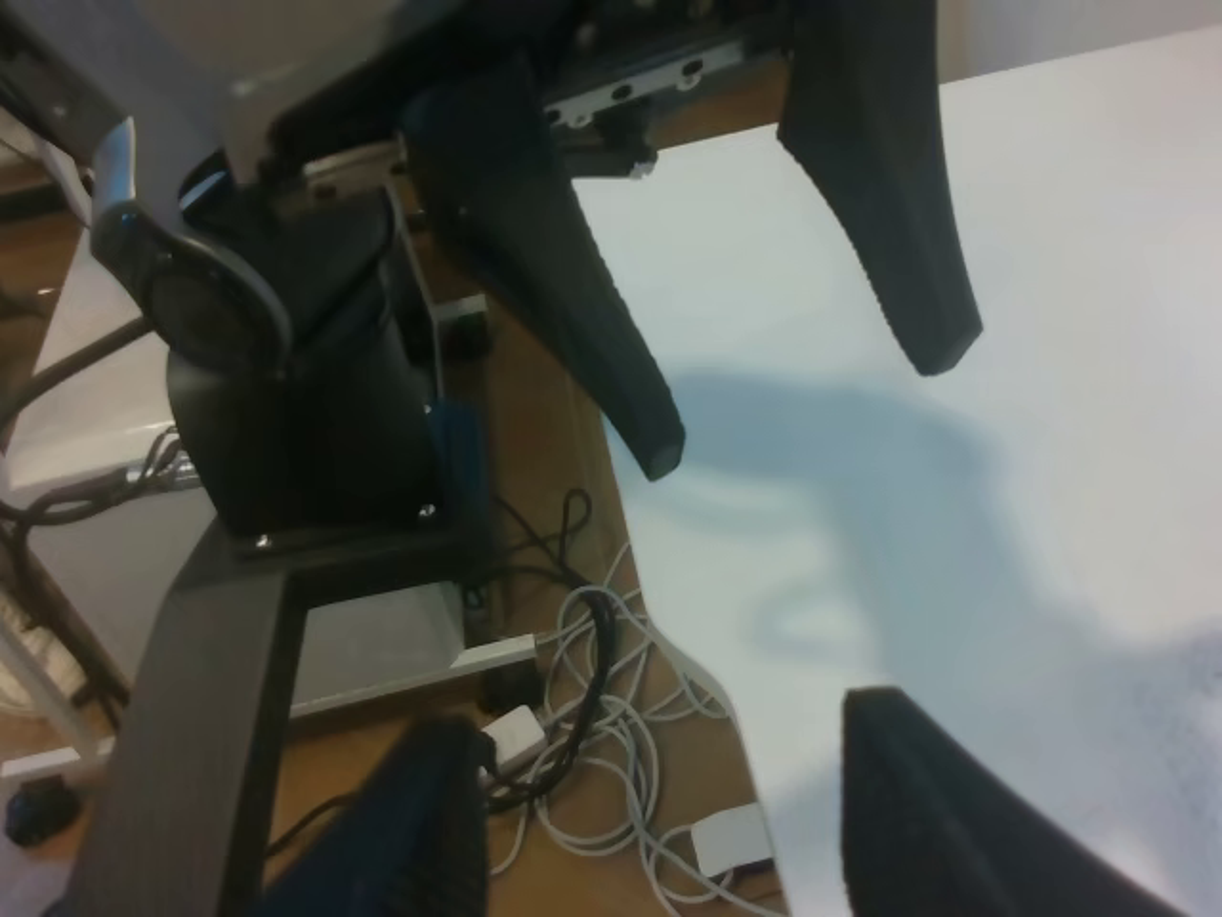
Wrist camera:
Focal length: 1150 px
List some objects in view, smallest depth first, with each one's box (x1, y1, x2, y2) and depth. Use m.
1. white power adapter: [691, 802, 773, 879]; 1.200 m
2. white power adapter: [481, 705, 546, 785]; 1.415 m
3. white cable: [491, 543, 783, 917]; 1.530 m

